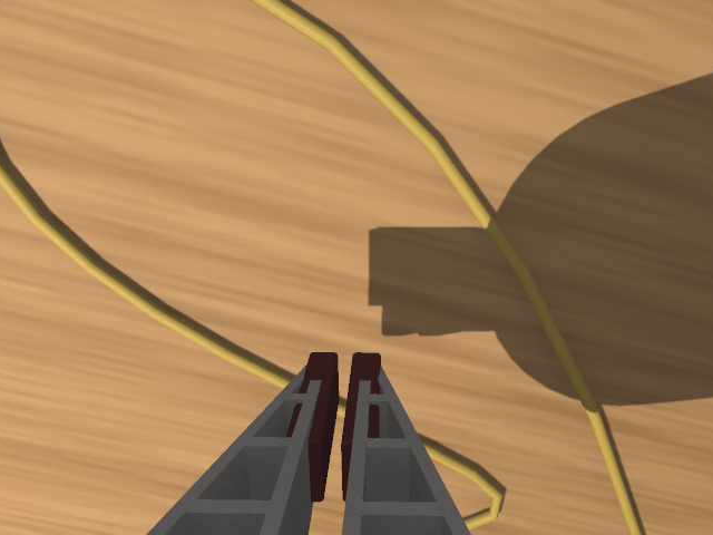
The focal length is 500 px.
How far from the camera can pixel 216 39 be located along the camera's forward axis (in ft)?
0.431

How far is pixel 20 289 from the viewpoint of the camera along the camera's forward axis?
0.518ft

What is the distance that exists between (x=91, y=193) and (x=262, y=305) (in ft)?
0.189

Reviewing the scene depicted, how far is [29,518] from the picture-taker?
188 millimetres

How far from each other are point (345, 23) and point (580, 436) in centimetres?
14.7

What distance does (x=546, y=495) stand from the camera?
6.86 inches

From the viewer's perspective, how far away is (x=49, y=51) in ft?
0.442

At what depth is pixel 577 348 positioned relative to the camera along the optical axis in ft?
0.508

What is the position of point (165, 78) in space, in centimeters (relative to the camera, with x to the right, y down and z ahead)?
(-5.0, -5.0, 13.5)

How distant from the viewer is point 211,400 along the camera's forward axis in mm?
168

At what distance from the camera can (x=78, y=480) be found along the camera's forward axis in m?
0.182

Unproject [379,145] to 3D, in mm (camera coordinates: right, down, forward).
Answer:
(6, -34, 138)

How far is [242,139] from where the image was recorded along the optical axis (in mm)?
139

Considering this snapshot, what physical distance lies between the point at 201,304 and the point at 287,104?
0.066 metres

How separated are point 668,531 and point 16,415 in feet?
0.760

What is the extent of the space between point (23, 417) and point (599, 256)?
0.193m

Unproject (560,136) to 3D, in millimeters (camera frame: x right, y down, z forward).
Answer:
(56, -36, 134)
